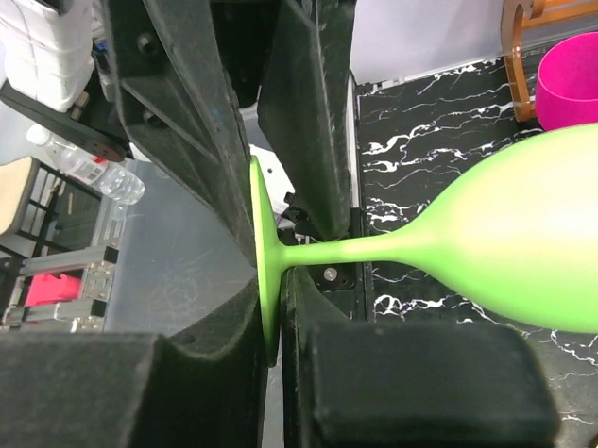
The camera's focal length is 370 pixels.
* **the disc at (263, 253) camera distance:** 10.7 centimetres
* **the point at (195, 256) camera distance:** 67.1 centimetres
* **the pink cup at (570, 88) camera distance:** 41.0 centimetres
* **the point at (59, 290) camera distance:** 76.5 centimetres
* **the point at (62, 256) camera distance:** 78.1 centimetres
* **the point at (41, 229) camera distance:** 206.5 centimetres
